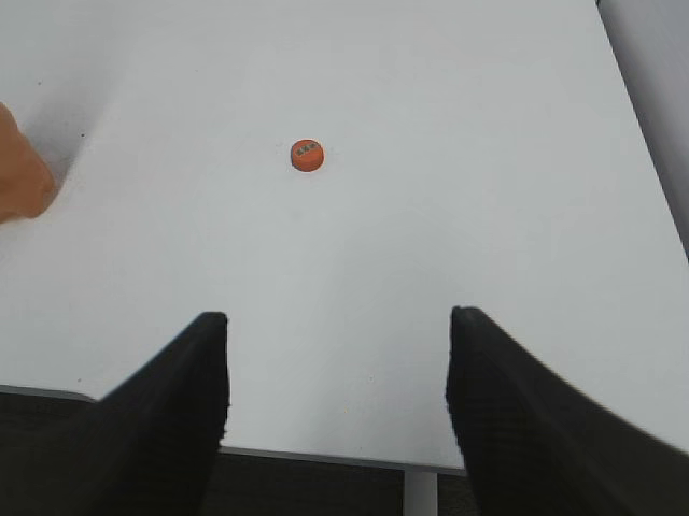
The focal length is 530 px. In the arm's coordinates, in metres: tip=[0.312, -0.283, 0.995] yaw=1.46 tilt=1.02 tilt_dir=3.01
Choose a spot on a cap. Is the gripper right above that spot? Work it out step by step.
Cap: pixel (307, 156)
Where the gripper would land: (322, 503)
Error right in the image ~ -0.014 m
Error up in the image ~ 0.270 m
Image right, in the arm's axes = (cos(yaw), sin(yaw)) = (cos(1.46), sin(1.46)) = (0.111, 0.994)
Image up, in the arm's axes = (-sin(yaw), cos(yaw)) = (-0.994, 0.111)
Move = error right * image right + error up * image up = -0.014 * (0.111, 0.994) + 0.270 * (-0.994, 0.111) = (-0.270, 0.016) m
Target = tip + move = (0.312, -0.283) + (-0.270, 0.016) = (0.042, -0.267) m
Length of the move = sqrt((-0.270)**2 + 0.016**2) = 0.270 m
Lined up (within 0.02 m)? 0.270 >= 0.02, so no
